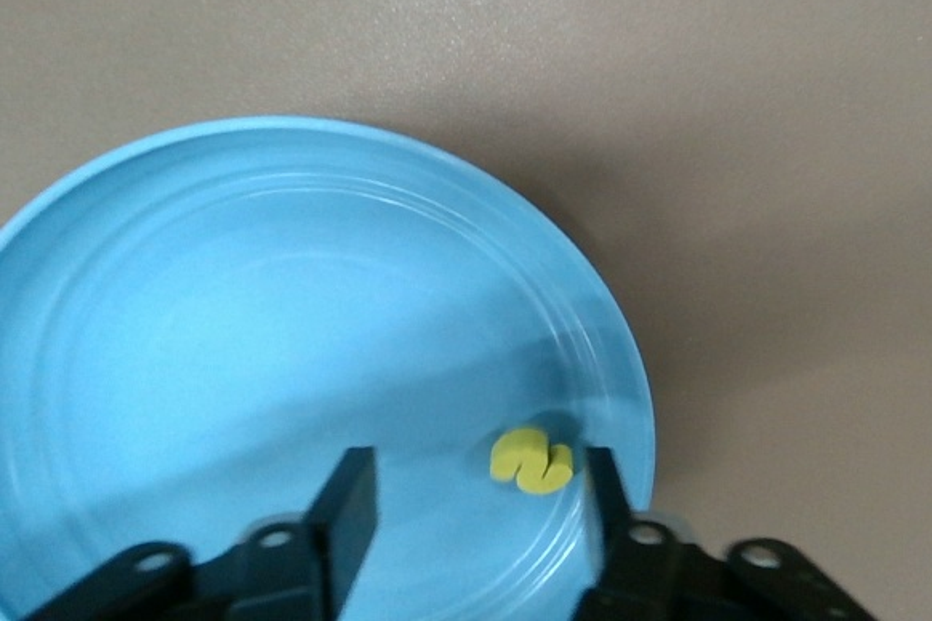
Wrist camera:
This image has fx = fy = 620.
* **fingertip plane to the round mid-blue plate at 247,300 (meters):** 0.017
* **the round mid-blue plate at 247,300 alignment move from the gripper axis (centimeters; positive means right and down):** -6.7, -4.5
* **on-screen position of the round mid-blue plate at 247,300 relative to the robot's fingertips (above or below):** above
